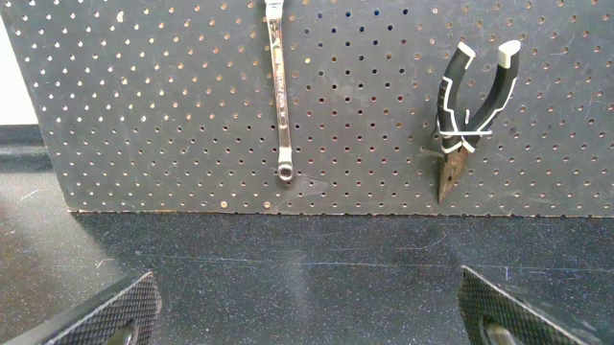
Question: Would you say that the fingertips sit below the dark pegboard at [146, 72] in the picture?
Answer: yes

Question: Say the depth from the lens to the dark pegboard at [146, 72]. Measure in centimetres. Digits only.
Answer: 32.3

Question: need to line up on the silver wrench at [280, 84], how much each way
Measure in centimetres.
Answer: left: 3.5 and up: 1.5

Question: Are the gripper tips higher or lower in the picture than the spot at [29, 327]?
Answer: higher

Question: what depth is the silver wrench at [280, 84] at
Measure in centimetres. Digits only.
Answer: 30.6

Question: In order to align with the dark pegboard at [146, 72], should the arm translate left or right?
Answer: left

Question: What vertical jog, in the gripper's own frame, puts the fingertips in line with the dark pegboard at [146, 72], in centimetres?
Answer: up: 2.4

